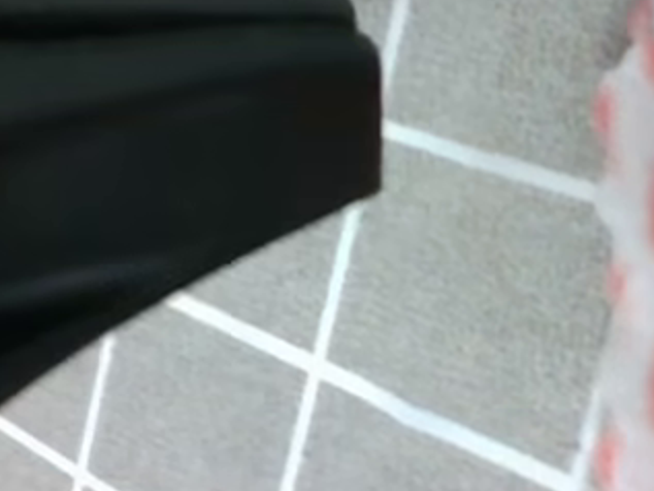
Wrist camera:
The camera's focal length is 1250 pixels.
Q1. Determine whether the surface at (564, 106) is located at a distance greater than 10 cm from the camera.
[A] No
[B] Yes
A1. B

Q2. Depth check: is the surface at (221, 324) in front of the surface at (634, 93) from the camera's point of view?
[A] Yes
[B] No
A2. B

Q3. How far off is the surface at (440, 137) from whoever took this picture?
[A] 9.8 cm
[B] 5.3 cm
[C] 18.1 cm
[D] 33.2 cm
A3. C

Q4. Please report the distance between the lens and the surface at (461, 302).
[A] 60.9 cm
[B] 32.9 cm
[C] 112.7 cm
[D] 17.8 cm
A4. D

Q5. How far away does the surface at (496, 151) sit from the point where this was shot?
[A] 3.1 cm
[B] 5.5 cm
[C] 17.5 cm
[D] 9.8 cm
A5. C

